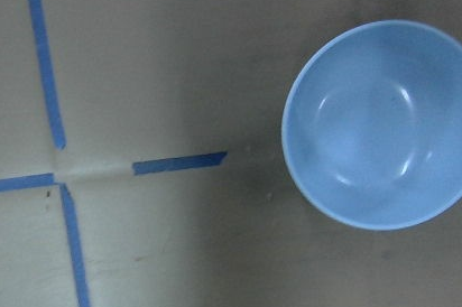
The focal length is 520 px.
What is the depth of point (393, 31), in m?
0.339
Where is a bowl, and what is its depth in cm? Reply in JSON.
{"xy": [387, 121], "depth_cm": 38.6}
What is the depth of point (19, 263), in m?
0.427
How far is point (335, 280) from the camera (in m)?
0.416
